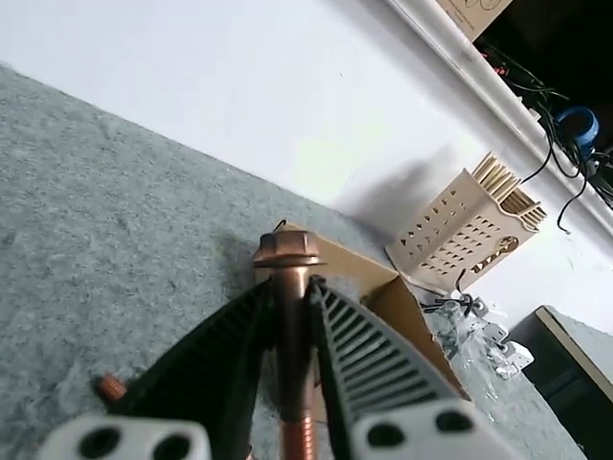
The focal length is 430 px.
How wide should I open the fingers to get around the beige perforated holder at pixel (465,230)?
Around 0.188 m

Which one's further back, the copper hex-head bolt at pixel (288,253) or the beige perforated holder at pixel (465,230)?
The beige perforated holder

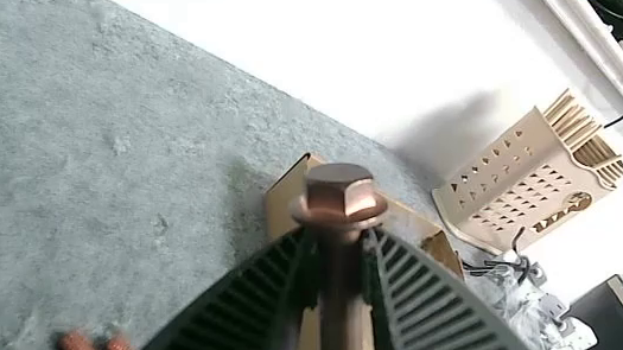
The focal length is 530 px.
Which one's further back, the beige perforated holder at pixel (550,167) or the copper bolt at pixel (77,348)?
The beige perforated holder

